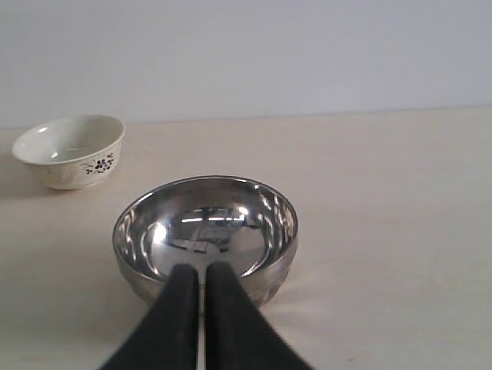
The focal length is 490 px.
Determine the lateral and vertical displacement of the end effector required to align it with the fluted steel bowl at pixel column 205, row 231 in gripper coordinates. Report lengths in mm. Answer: 3 mm to the right, then 119 mm down
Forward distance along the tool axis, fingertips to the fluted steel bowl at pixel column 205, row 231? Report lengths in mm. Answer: about 259 mm
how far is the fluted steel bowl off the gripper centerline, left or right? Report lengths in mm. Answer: 3 mm to the right
